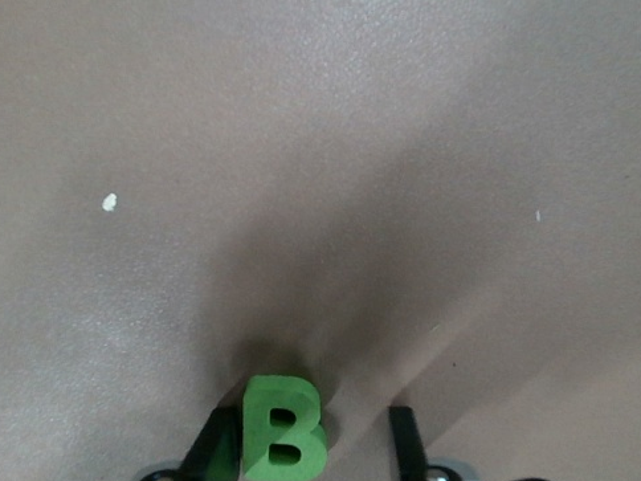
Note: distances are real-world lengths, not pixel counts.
Estimate the distance that separates the spot at (458, 480) and the spot at (146, 109). No need to be exact. Answer: 5 inches
The spot at (458, 480) — depth? No need to be exact. Answer: 4 inches
What distance separates the spot at (146, 109) from the camera? No need to be exact. Answer: 5 inches
